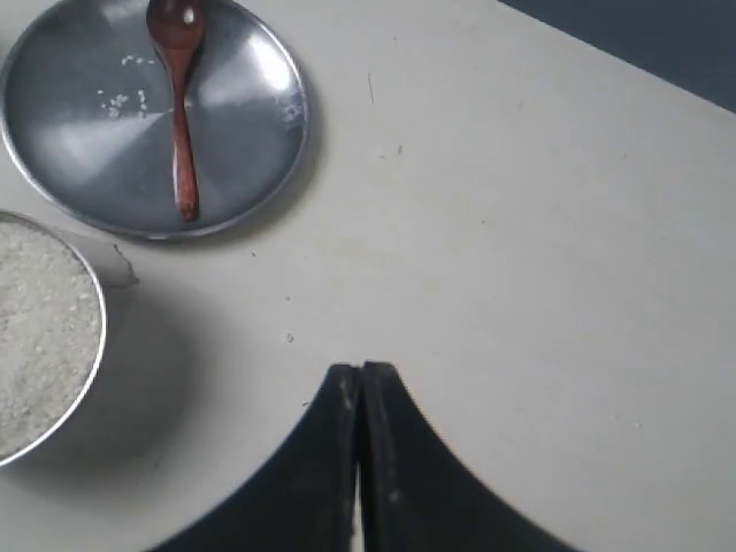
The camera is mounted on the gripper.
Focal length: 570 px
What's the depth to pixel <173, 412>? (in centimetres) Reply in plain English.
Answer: Measured from the camera, pixel <173, 412> is 35.2 centimetres away.
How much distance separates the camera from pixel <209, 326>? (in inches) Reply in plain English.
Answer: Pixel <209, 326> is at a depth of 14.6 inches.
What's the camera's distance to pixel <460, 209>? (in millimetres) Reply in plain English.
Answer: Pixel <460, 209> has a depth from the camera of 437 millimetres.
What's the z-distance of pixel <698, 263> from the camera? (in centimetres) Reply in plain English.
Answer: The distance between the lens and pixel <698, 263> is 47.3 centimetres.
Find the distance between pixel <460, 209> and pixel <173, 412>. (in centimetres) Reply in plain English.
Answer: The direct distance between pixel <460, 209> and pixel <173, 412> works out to 24.8 centimetres.
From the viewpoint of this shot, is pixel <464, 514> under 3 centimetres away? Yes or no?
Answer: No
